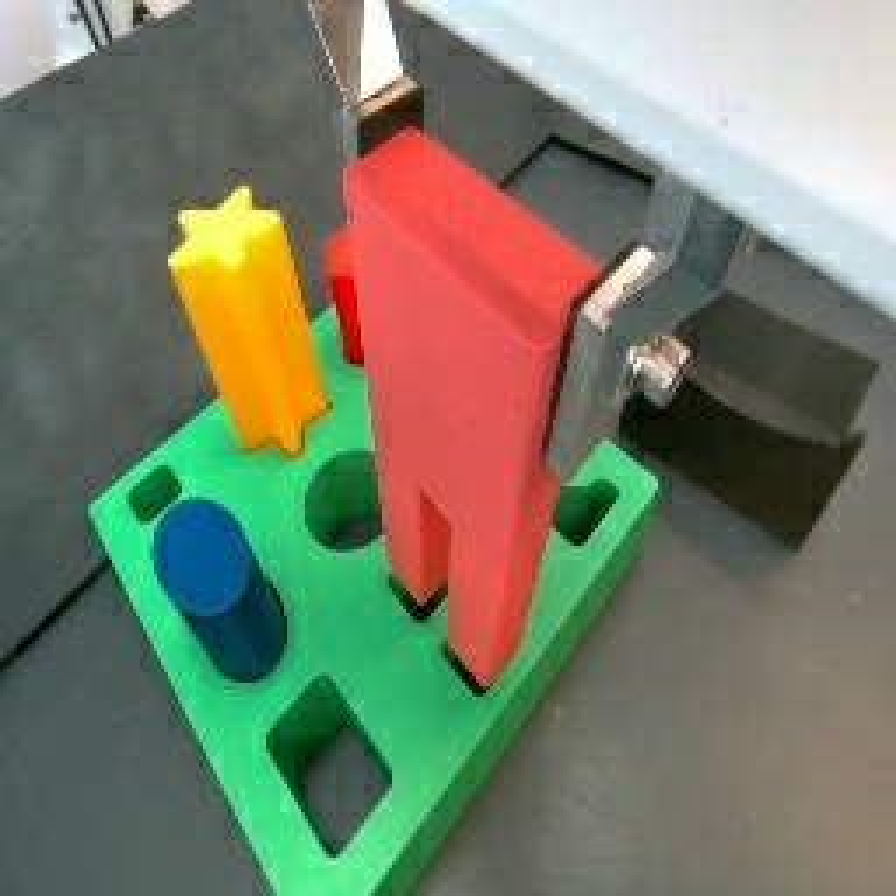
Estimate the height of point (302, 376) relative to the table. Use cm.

7.8

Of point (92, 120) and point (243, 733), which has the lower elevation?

point (243, 733)

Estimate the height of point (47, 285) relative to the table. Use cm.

9.9

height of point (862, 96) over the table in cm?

25.9

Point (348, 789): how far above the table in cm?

0.0

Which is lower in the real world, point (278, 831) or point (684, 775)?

point (684, 775)

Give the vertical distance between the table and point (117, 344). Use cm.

6.5

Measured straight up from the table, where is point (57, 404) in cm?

6.2

